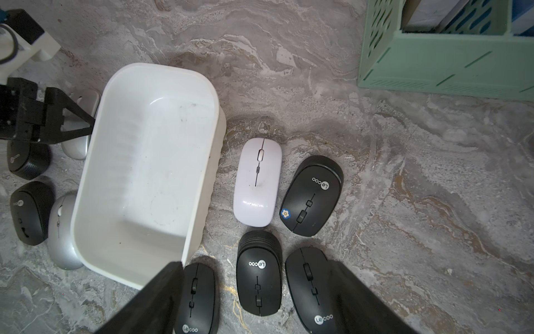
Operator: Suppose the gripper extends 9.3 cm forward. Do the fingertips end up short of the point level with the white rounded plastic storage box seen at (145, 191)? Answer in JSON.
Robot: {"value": true}
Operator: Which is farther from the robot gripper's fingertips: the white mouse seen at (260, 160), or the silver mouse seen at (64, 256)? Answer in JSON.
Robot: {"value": "silver mouse"}
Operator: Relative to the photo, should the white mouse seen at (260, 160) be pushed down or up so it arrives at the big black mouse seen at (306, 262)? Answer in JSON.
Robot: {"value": "down"}
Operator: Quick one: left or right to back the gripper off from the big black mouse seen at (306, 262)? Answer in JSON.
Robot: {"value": "left"}
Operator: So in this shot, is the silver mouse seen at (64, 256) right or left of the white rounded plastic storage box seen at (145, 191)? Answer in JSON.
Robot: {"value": "left"}
